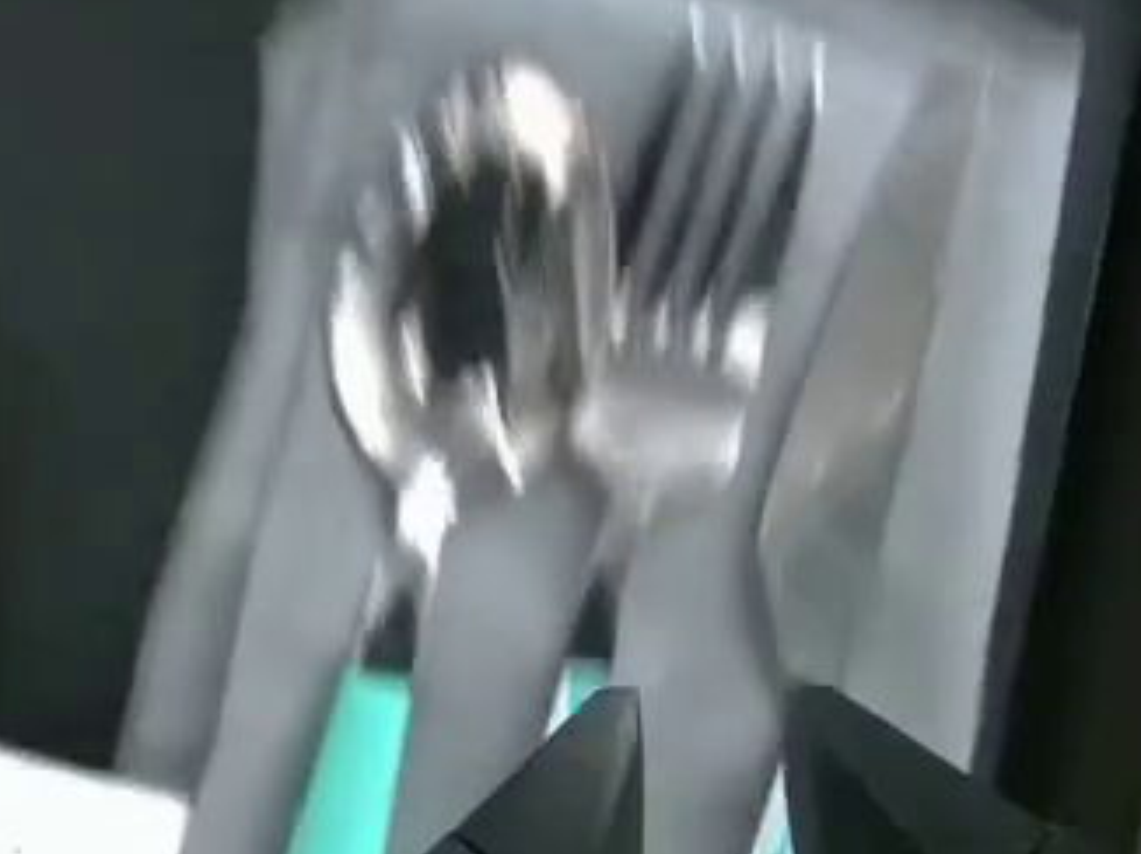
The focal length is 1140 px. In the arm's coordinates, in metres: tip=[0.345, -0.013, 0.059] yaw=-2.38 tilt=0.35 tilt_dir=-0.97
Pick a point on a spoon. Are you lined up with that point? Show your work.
Spoon: at (453, 246)
Where the gripper would land: (683, 676)
Gap right in the picture ≈ -0.034 m
Gap up in the picture ≈ 0.063 m
Picture right, in the arm's axes = (cos(yaw), sin(yaw)) = (cos(-2.38), sin(-2.38)) = (-0.724, -0.690)
Picture up, in the arm's axes = (-sin(yaw), cos(yaw)) = (0.690, -0.724)
Move = gap right · picture right + gap up · picture up = -0.034 · (-0.724, -0.690) + 0.063 · (0.690, -0.724) = (0.068, -0.022) m
New position = tip + move = (0.345, -0.013) + (0.068, -0.022) = (0.413, -0.035) m
Length of the move = √(0.068² + (-0.022)²) = 0.071 m
Lined up (within 0.02 m)? 0.071 ≥ 0.02, so no
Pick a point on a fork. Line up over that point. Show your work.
Fork: at (701, 215)
Where the gripper would land: (683, 676)
Gap right in the picture ≈ 0.003 m
Gap up in the picture ≈ 0.069 m
Picture right, in the arm's axes = (cos(yaw), sin(yaw)) = (cos(-2.38), sin(-2.38)) = (-0.724, -0.690)
Picture up, in the arm's axes = (-sin(yaw), cos(yaw)) = (0.690, -0.724)
Move = gap right · picture right + gap up · picture up = 0.003 · (-0.724, -0.690) + 0.069 · (0.690, -0.724) = (0.045, -0.052) m
New position = tip + move = (0.345, -0.013) + (0.045, -0.052) = (0.390, -0.065) m
Length of the move = √(0.045² + (-0.052)²) = 0.069 m
Lined up before moving (within 0.02 m)? 0.069 ≥ 0.02, so no
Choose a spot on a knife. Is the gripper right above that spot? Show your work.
Knife: at (880, 316)
Where the gripper would land: (683, 676)
Gap right in the picture ≈ 0.030 m
Gap up in the picture ≈ 0.054 m
Picture right, in the arm's axes = (cos(yaw), sin(yaw)) = (cos(-2.38), sin(-2.38)) = (-0.724, -0.690)
Picture up, in the arm's axes = (-sin(yaw), cos(yaw)) = (0.690, -0.724)
Move = gap right · picture right + gap up · picture up = 0.030 · (-0.724, -0.690) + 0.054 · (0.690, -0.724) = (0.016, -0.060) m
New position = tip + move = (0.345, -0.013) + (0.016, -0.060) = (0.361, -0.073) m
Length of the move = √(0.016² + (-0.060)²) = 0.062 m
Lined up (within 0.02 m)? 0.062 ≥ 0.02, so no
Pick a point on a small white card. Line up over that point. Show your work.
Small white card: at (8, 848)
Where the gripper would land: (683, 676)
Gap right in the picture ≈ -0.094 m
Gap up in the picture ≈ -0.021 m
Picture right, in the arm's axes = (cos(yaw), sin(yaw)) = (cos(-2.38), sin(-2.38)) = (-0.724, -0.690)
Picture up, in the arm's axes = (-sin(yaw), cos(yaw)) = (0.690, -0.724)
Move = gap right · picture right + gap up · picture up = -0.094 · (-0.724, -0.690) + (-0.021) · (0.690, -0.724) = (0.054, 0.080) m
New position = tip + move = (0.345, -0.013) + (0.054, 0.080) = (0.399, 0.067) m
Length of the move = √(0.054² + 0.080²) = 0.097 m
Lined up before moving (within 0.02 m)? 0.097 ≥ 0.02, so no
